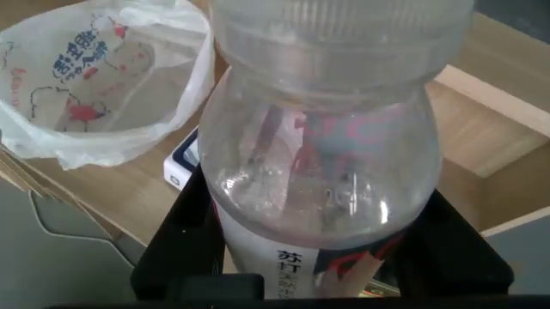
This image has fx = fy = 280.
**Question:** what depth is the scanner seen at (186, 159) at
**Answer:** 44 cm.

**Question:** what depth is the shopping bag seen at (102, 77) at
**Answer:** 56 cm.

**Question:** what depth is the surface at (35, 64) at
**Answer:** 43 cm.

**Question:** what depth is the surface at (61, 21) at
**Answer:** 43 cm.

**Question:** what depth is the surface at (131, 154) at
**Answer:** 47 cm.

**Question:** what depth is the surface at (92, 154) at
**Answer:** 42 cm.

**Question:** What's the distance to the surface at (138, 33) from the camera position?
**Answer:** 51 cm.

